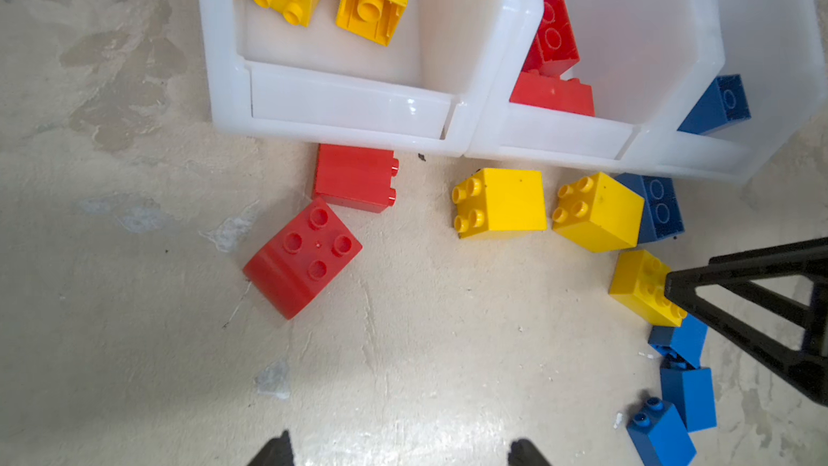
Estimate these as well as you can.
Scanning this photo from top to bottom, which of the red lego located at x=307, y=253 or the blue lego located at x=657, y=430 do you reach last? the blue lego
If this photo were printed on clear film and viewed from the back, would the red lego located at x=307, y=253 be on the right or left of the blue lego located at x=657, y=430? right
After rotating the image 180 degrees, would the yellow brick located at x=596, y=217 be shown higher than the blue lego located at x=657, y=430? no
If this photo were rotated a quarter turn counterclockwise, would the yellow brick located at x=596, y=217 end up below or above the red lego located at x=307, y=253? above
Going to the yellow brick located at x=596, y=217 and then back again, does the gripper move leftward first, in the camera's view? no
